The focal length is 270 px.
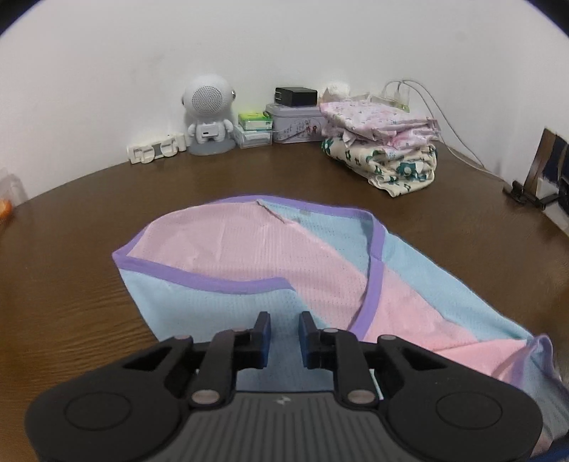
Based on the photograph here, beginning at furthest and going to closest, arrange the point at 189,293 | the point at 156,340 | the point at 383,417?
the point at 189,293, the point at 156,340, the point at 383,417

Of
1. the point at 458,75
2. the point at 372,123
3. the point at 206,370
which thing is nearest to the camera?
the point at 206,370

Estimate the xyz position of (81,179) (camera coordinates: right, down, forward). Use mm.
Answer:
(-370, -142, 361)

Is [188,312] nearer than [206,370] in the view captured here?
No

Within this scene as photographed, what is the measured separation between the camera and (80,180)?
35.8 centimetres

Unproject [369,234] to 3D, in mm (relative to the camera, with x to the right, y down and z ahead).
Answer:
(79, -21, 235)

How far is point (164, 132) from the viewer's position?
0.401m

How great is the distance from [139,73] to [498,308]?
58.1cm

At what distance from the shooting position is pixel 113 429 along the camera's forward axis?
0.128 feet

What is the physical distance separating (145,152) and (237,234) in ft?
0.921

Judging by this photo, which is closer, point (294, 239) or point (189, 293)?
point (189, 293)

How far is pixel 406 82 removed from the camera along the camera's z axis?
48.0 centimetres

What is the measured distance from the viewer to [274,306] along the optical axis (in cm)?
17.7

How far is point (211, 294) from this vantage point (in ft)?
0.607

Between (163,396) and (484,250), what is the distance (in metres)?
0.321

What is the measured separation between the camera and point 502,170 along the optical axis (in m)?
0.849

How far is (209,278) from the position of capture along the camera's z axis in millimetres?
194

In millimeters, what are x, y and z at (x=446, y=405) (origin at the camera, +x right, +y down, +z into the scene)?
(39, 36, 48)

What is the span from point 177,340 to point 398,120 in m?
0.331

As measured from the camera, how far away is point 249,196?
0.280 meters

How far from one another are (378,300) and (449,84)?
2.365 feet

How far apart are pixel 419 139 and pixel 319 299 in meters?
0.254

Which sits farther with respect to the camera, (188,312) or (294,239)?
(294,239)
